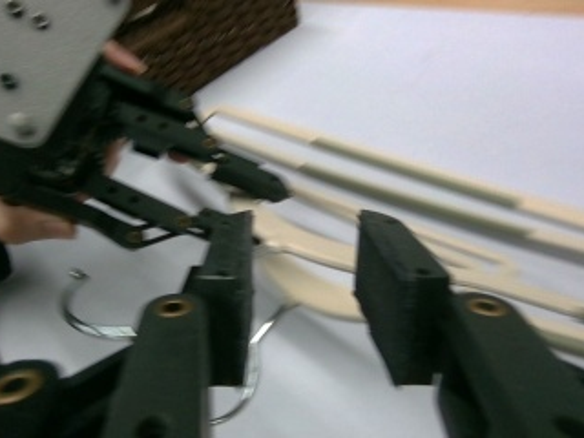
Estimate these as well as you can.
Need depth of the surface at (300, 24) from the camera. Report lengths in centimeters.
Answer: The camera is 48.4 cm from the surface at (300, 24).
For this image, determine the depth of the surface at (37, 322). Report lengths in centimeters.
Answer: 25.1 cm, roughly.
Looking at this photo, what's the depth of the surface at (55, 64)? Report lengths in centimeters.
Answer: It's about 12.5 cm away.
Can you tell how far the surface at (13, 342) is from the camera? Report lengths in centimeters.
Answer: Maybe 24.4 cm.
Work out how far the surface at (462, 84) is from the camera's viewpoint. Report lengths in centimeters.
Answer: Approximately 32.5 cm.
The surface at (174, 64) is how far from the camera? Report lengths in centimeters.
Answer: About 38.3 cm from the camera.
